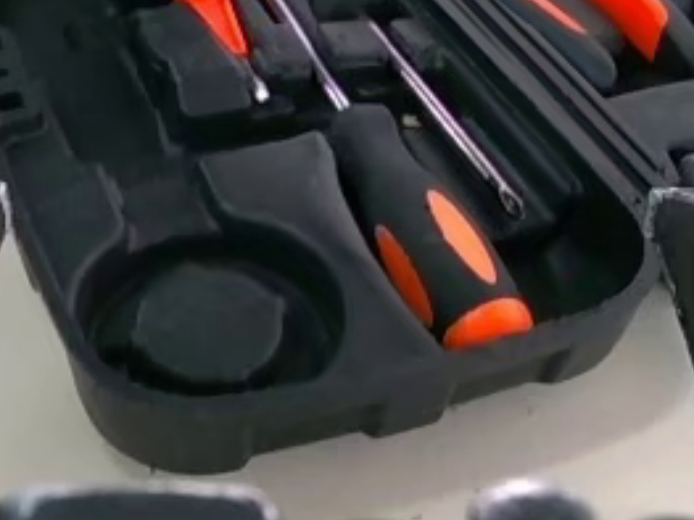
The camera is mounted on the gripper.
Which of the two, the point at (360, 339) or the point at (149, 51), is further from the camera?
the point at (149, 51)
Which of the two, the point at (452, 476) or the point at (296, 125), is further from the camera?
the point at (296, 125)
Depth estimate for the point at (130, 281), please. [m]
0.236 meters
What is the distance between the camera and the point at (273, 260) in m?
0.243 meters
What depth would a depth sensor at the camera report for the point at (27, 281) in m?
0.258 meters
